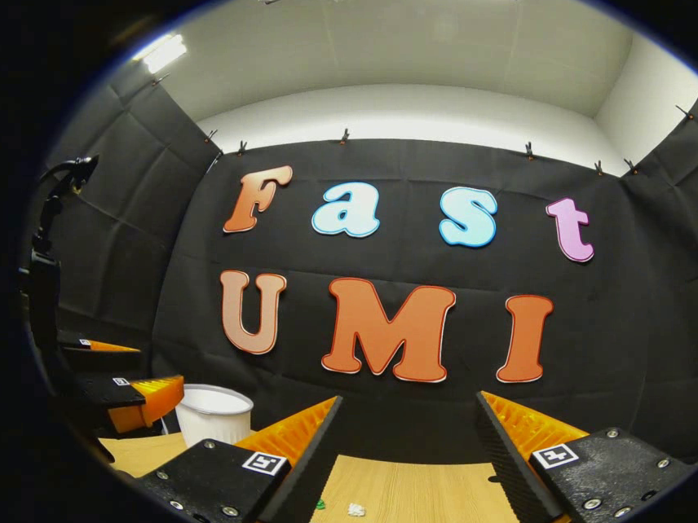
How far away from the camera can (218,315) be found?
93.8 centimetres

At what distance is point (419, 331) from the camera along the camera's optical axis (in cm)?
71.8

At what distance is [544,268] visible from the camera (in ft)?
2.244

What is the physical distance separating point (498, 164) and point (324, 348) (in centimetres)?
104.4

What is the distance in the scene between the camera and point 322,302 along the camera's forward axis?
835mm

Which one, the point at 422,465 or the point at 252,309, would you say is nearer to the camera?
the point at 422,465

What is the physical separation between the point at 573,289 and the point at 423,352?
1.871 feet

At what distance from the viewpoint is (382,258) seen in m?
0.837

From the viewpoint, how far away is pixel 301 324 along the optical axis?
827 millimetres

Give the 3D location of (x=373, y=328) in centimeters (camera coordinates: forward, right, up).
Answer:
(75.8, 6.8, -22.8)

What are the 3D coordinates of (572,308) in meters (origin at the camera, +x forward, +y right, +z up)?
(0.606, 0.719, -0.165)

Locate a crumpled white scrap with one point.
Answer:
(355,509)

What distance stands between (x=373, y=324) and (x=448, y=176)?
0.682 meters

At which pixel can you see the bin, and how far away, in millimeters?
[213,415], 462 millimeters

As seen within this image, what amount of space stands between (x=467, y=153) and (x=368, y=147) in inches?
16.82

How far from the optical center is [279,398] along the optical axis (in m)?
0.765

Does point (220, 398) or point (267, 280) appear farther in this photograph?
point (267, 280)

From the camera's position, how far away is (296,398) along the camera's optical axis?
75.0cm
